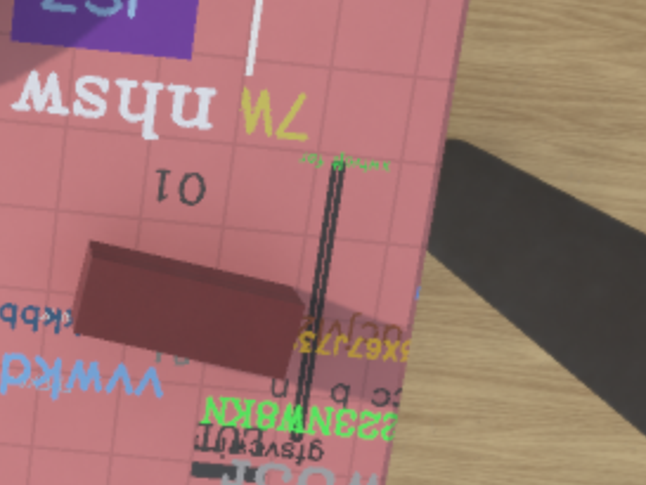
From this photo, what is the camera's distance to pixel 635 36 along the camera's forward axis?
4.248 ft

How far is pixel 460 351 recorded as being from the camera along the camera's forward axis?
1325mm

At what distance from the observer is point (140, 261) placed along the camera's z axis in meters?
0.34

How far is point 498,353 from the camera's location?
1.33 m

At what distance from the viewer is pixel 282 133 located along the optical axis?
35.6 cm

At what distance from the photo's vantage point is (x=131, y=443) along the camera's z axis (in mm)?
365

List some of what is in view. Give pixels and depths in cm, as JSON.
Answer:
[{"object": "block", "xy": [185, 311], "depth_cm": 34.1}]
